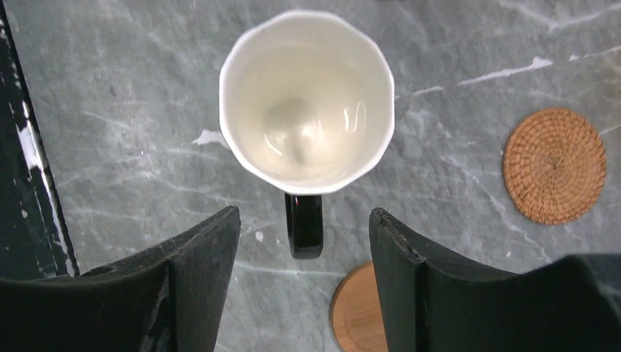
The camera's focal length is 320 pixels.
Relative to the point where the closed fingertips meet, find the position of the cup along the camera axes x right, y down, z forward. Give the answer in centimetres.
Answer: (-1.1, -7.8, 1.0)
